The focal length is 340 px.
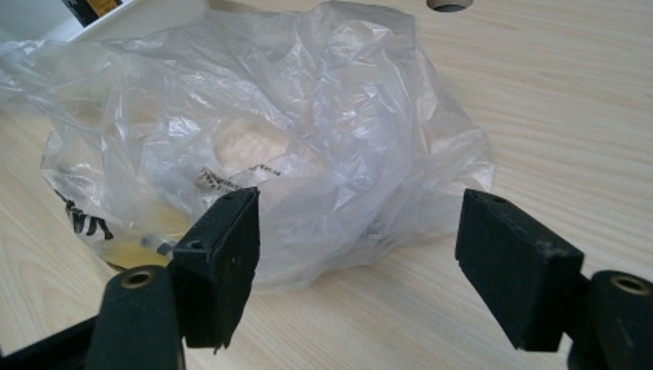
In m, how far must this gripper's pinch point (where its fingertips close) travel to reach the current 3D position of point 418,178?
0.09

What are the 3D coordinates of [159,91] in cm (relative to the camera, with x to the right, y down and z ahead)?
(-12.3, -6.9, 24.7)

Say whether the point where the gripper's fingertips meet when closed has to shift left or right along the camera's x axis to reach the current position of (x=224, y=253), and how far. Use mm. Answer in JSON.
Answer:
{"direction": "left", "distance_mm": 30}

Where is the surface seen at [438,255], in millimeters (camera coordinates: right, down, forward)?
(70, 44, 208)

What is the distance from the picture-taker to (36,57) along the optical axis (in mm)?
287

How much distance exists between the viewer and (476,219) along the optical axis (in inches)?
3.59

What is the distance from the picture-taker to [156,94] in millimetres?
247

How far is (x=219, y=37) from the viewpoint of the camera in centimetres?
26.9

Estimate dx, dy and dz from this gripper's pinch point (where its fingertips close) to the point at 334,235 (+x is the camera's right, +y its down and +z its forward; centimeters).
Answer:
(-0.4, 1.8, 5.2)

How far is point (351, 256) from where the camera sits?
18.3cm

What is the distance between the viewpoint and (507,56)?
0.30 metres

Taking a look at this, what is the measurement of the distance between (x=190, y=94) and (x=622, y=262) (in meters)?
0.29

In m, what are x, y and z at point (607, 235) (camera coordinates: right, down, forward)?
(0.165, 0.029, 0.195)

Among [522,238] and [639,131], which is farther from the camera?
[639,131]

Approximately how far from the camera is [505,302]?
0.08m

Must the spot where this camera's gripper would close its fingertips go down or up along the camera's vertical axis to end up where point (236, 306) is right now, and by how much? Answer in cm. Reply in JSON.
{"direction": "down", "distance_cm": 2.2}

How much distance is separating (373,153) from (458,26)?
23.7 cm

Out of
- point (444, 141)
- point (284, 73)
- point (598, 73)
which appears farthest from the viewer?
point (598, 73)

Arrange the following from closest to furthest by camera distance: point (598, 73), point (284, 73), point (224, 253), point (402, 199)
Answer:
point (224, 253) < point (402, 199) < point (284, 73) < point (598, 73)

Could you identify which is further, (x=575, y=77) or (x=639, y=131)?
(x=575, y=77)

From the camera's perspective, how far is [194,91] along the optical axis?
0.779ft

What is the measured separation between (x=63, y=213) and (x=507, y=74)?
402mm

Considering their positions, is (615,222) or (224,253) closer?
(224,253)

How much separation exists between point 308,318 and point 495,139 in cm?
18.4

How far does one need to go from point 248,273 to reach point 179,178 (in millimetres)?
162

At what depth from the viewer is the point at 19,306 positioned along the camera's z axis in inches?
9.62

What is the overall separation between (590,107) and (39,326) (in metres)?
0.43
